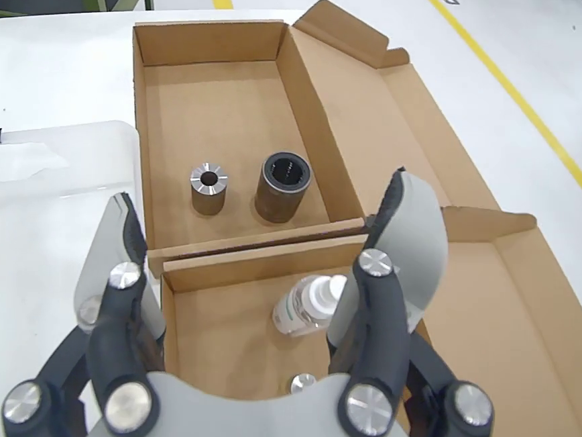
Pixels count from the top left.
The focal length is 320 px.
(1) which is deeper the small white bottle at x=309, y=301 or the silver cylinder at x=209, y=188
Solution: the silver cylinder
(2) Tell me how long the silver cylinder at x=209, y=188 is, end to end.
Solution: approx. 5.9 centimetres
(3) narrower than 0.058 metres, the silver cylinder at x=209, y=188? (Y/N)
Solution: Y
